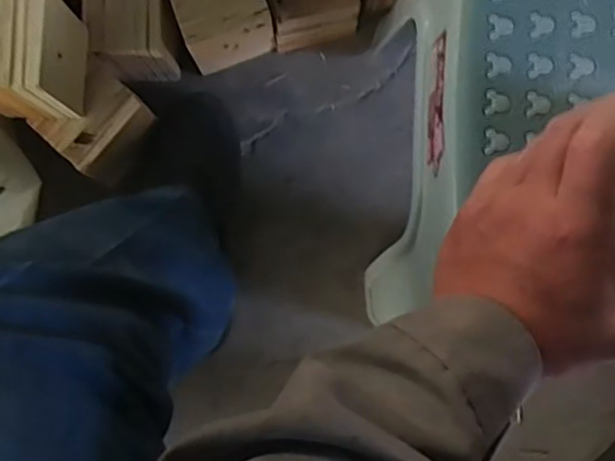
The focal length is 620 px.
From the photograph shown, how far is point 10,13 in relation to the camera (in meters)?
0.546

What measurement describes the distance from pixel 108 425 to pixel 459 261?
208 mm

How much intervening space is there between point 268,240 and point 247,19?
23.5cm

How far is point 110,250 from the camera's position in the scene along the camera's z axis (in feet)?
1.410

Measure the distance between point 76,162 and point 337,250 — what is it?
29.4 cm

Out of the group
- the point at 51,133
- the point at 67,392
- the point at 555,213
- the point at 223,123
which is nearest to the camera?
the point at 67,392

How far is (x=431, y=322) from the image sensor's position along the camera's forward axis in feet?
1.067

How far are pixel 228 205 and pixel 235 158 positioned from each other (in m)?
0.053

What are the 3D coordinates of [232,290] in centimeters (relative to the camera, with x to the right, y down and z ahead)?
(-6.9, 5.5, 56.6)

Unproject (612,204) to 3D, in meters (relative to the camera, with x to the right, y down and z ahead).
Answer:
(0.146, -0.012, 0.310)

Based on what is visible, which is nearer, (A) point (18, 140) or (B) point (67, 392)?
(B) point (67, 392)

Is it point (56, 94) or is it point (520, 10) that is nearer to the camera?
point (520, 10)

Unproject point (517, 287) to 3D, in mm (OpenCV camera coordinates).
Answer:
(107, 29, 324)

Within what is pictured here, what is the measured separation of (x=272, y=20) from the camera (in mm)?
644

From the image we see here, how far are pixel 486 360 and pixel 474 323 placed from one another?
0.023 meters

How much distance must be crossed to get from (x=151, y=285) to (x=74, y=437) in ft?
0.715

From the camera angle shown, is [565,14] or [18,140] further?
[18,140]

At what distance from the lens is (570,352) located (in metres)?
0.319

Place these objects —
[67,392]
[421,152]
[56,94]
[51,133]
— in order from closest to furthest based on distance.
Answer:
[67,392] → [421,152] → [56,94] → [51,133]

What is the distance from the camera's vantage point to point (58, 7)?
56.8 cm

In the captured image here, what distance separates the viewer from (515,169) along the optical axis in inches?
13.79

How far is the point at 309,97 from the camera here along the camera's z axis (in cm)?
71.6

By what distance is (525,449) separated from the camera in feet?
2.211
